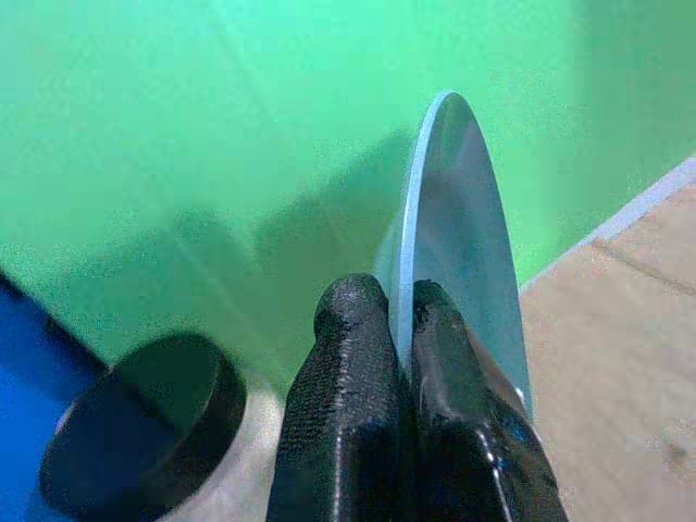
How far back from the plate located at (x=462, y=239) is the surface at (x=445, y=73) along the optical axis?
5.5 centimeters
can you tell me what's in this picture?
a black two-fingered gripper pinches a thin, pale bluish disc that looks like a plate, in front of a bright green surface, with a dark round opening and something blue at the lower left and a beige surface on the right.
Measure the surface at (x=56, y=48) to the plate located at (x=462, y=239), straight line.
20.5 centimeters
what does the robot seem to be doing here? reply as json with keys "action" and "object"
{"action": "holding by the rim", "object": "plate"}
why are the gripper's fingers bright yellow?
they aren't, they're black
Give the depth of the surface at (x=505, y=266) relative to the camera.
24.7 centimeters
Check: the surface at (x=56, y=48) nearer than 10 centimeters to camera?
No
